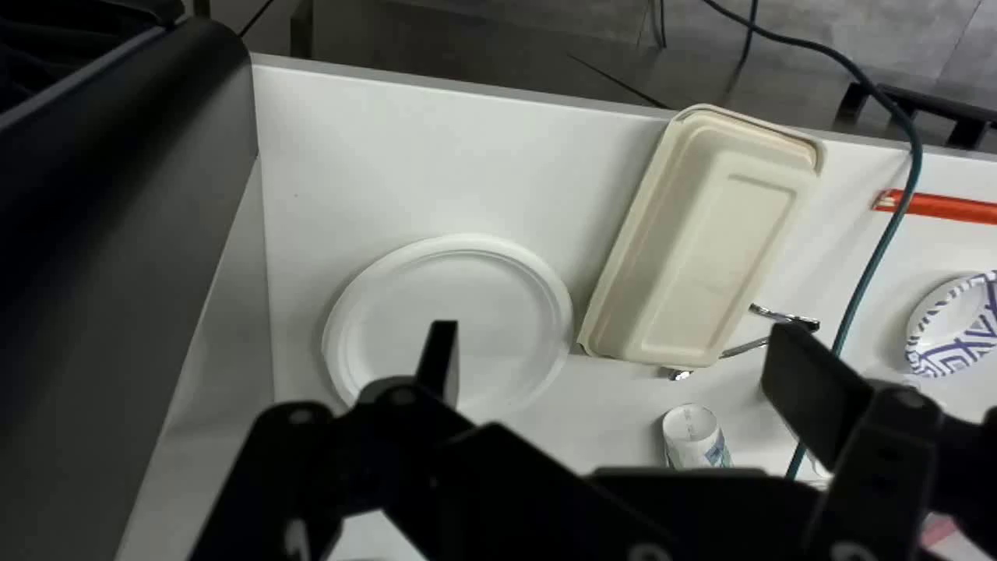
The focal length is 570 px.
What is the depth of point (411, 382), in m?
0.121
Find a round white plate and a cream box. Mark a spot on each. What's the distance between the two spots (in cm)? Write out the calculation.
Round white plate: pixel (475, 300), depth ≈ 51.7 cm
Cream box: pixel (709, 246), depth ≈ 45.7 cm
Offset across the image ≈ 19.5 cm
Depth offset = 51.7 - 45.7 = 6.0 cm
Distance = √(offset across the image² + depth offset²) = √(19.5² + 6.0²) = 20.4 cm
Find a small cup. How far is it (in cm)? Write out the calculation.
Position in the image: (692, 429)
Opposite edges: (663, 440), (722, 434)
Span in pixels = √((722 - 663)² + (440 - 434)²) = 59 px
True span ≈ 6.4 cm
Distance = focal length × true span / span in pixels = 570 × 6.4 / 59 = 61.8 cm
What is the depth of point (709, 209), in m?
0.439
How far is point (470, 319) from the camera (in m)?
0.526
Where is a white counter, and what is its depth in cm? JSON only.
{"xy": [436, 155], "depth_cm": 44.1}
